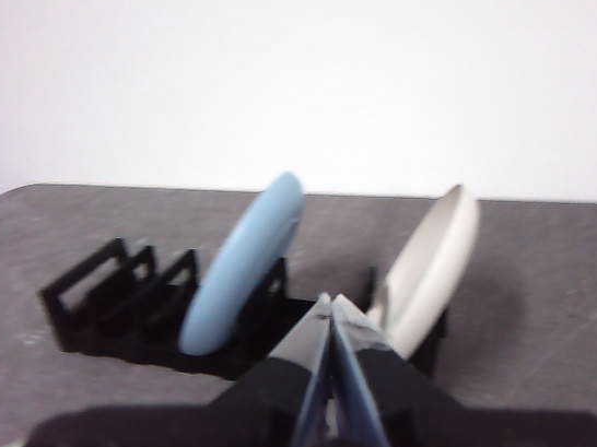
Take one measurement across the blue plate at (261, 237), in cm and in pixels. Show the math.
Real size ≈ 18.4 cm
Edges: (186, 353), (297, 180)
Size in the image = sqrt((297 - 186)^2 + (353 - 180)^2) = 206 px
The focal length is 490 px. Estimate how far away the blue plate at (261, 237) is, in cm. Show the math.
Distance = focal length * real size / size in the image = 490 * 18.4 / 206 = 43.8 cm
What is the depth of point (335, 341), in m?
0.113
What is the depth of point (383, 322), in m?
0.457
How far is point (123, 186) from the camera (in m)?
0.961
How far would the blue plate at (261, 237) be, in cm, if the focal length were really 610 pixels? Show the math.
Distance = focal length * real size / size in the image = 610 * 18.4 / 206 = 54.5 cm
